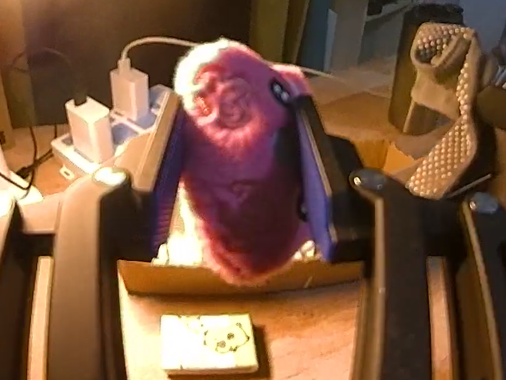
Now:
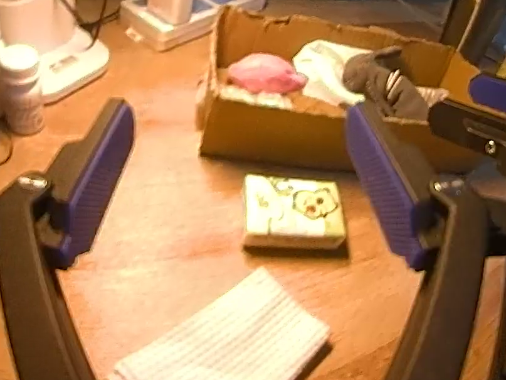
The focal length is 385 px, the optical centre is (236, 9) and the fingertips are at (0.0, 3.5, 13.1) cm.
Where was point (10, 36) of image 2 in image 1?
out of view
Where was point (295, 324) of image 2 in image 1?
out of view
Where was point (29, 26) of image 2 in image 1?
out of view
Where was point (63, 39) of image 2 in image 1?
[1, 190]
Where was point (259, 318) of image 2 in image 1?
out of view
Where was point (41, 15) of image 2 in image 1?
out of view
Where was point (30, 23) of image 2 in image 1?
out of view
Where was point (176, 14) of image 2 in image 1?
[97, 152]
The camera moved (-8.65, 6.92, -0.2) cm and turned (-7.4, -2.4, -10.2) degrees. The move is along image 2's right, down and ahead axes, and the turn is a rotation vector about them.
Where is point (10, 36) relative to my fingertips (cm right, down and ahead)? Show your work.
Match in image 1: out of view, so can't triangulate
Depth ≈ 27.0 cm
Right of the camera ≈ -18.2 cm
Down from the camera ≈ 2.2 cm
Offset = (right, down, depth) - fingertips = (-18.2, 2.2, 27.0) - (0.0, 3.5, 13.1) = (-18.2, -1.3, 13.9) cm
Would closing now pinch that exact spot? no
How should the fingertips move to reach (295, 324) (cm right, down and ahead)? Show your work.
Match in image 1: out of view, so can't triangulate
Depth ≈ 15.3 cm
Right of the camera ≈ 3.2 cm
Down from the camera ≈ 16.9 cm
Offset = (right, down, depth) - fingertips = (3.2, 16.9, 15.3) - (0.0, 3.5, 13.1) = (3.2, 13.4, 2.2) cm
Would closing now pinch that exact spot? no
